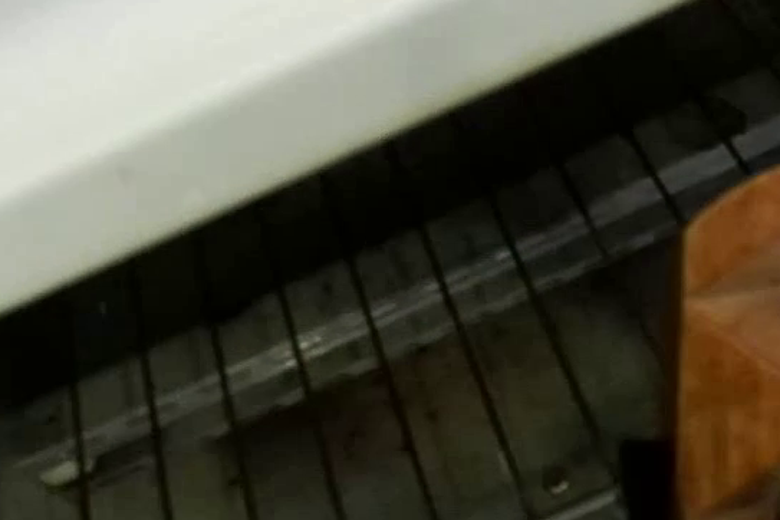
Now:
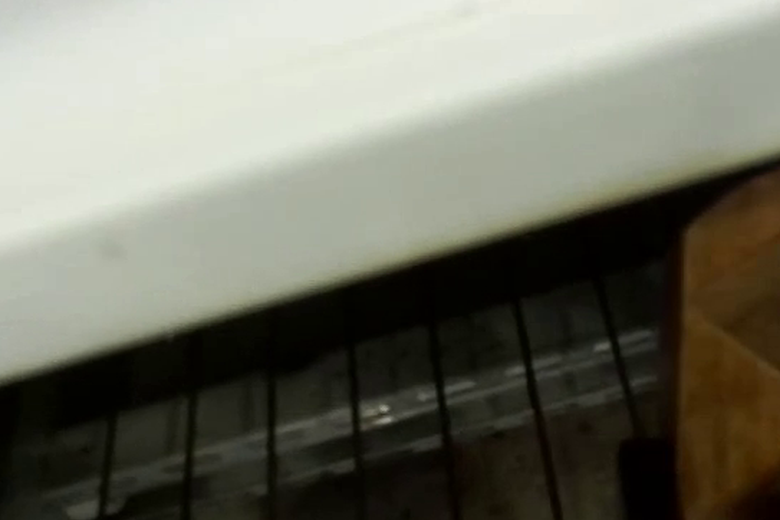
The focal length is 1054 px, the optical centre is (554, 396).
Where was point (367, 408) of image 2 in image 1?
[303, 341]
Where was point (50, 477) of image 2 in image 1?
[25, 446]
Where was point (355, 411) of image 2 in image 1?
[294, 345]
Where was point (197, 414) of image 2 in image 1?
[150, 370]
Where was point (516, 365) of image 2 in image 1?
[430, 283]
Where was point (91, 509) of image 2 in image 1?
[68, 470]
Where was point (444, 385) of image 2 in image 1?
[371, 310]
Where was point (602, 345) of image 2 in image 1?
[503, 253]
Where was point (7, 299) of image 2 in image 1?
[58, 211]
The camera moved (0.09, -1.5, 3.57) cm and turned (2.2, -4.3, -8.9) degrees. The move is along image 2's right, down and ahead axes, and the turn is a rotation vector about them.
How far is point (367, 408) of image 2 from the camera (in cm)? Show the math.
Match in image 1: (303, 341)
Lens distortion: small
Without the rotation = (303, 341) rotated by (-2.2, 4.3, 8.9) degrees = (394, 350)
Parallax in y = 350 − 408 = -58 px
Pixels from centre = 350 − 396 = -46 px
Depth = (focal length × move down − pixels from centre × move ahead) ÷ parallax = (1054 × (-1.5) − (-46) × 3.57) ÷ (-58) = (-1581 − (-164.22)) ÷ (-58) = -1416.78 ÷ (-58) = 24.4 cm
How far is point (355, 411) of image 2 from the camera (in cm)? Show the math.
Match in image 1: (294, 345)
Lens distortion: small
Without the rotation = (294, 345) rotated by (-2.2, 4.3, 8.9) degrees = (384, 353)
Parallax in y = 353 − 411 = -58 px
Pixels from centre = 353 − 396 = -43 px
Depth = (focal length × move down − pixels from centre × move ahead) ÷ parallax = (1054 × (-1.5) − (-43) × 3.57) ÷ (-58) = (-1581 − (-153.51)) ÷ (-58) = -1427.49 ÷ (-58) = 24.6 cm
